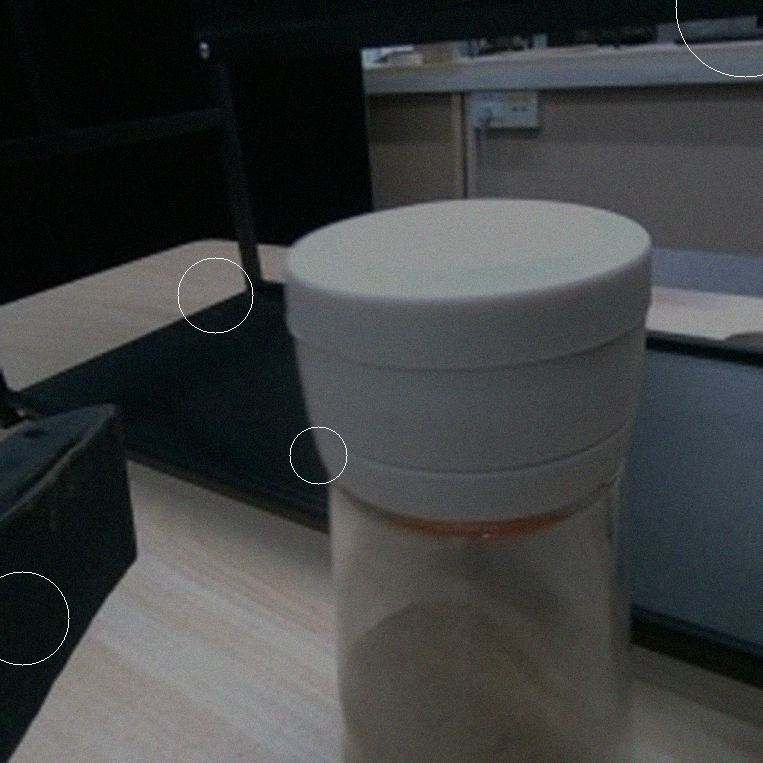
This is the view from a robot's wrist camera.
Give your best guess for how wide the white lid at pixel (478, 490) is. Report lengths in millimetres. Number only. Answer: 48
